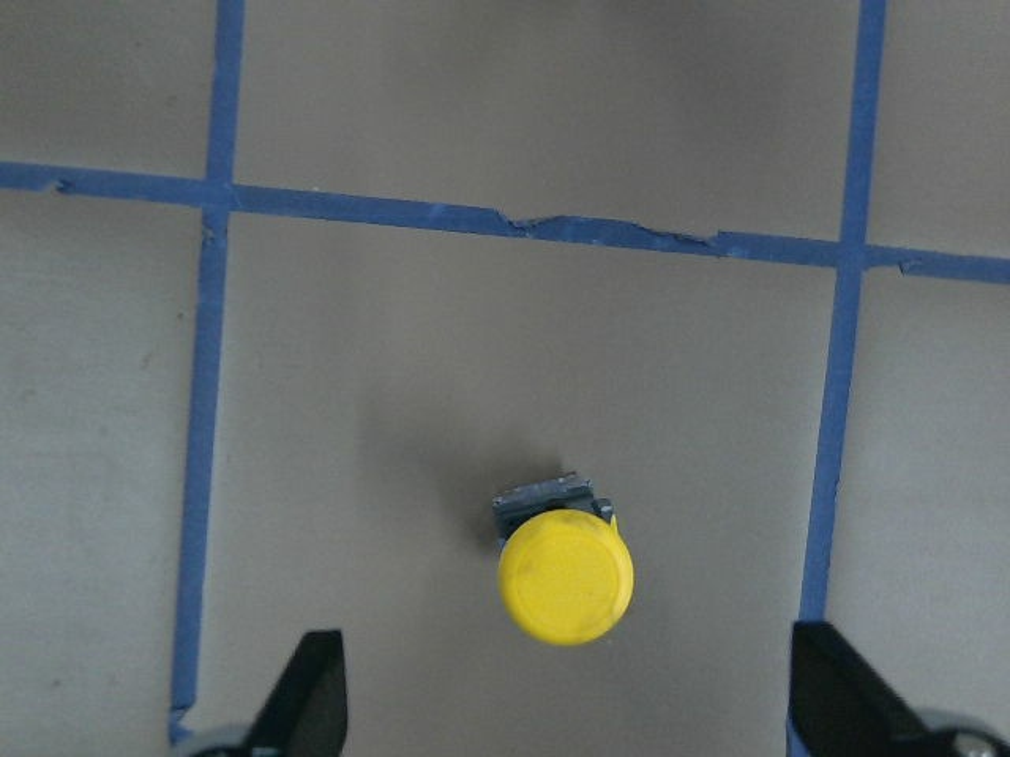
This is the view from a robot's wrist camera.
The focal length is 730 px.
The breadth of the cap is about 4 cm.
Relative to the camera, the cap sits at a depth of 21 cm.
